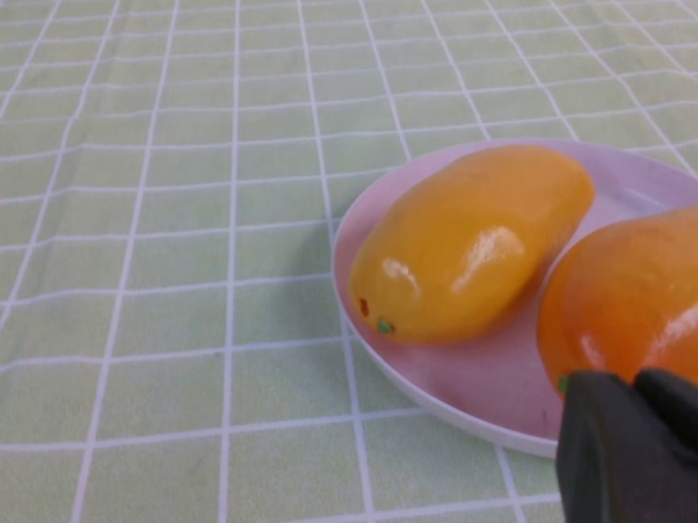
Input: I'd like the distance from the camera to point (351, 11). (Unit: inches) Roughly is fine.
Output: 21 inches.
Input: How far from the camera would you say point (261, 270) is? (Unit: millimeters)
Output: 321 millimeters.
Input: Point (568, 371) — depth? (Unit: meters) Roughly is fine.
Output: 0.22 meters.
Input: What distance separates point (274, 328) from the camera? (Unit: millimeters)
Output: 293 millimeters.
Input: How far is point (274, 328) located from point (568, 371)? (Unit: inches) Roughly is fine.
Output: 5 inches.
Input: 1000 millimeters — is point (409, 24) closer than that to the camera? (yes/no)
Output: Yes.
